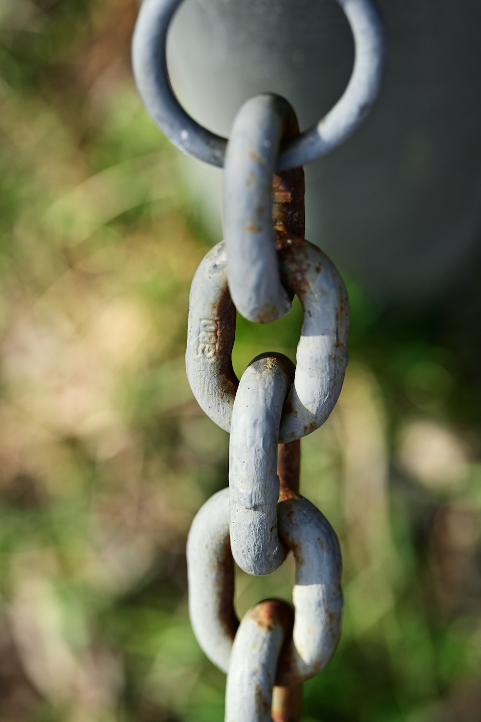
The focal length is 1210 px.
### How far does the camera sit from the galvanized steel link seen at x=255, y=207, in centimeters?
25.2 centimeters.

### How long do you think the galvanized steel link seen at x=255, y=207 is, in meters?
0.047 meters.

